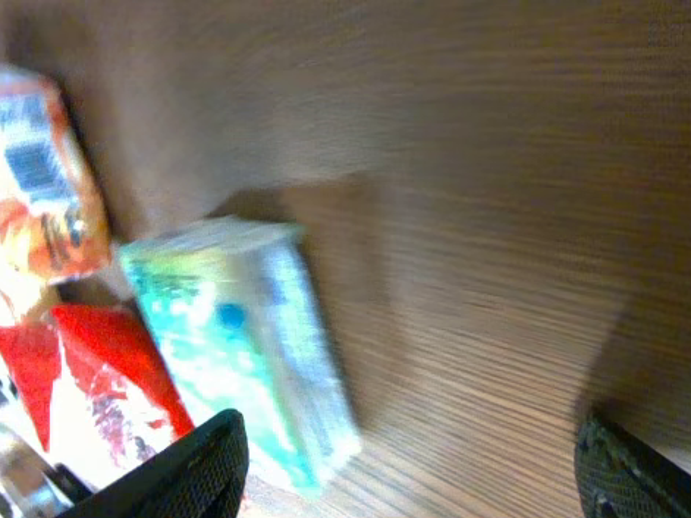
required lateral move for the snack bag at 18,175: Left.
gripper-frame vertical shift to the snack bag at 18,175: 3 centimetres up.
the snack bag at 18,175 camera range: 16 centimetres.
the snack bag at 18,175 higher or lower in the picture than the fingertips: Higher.
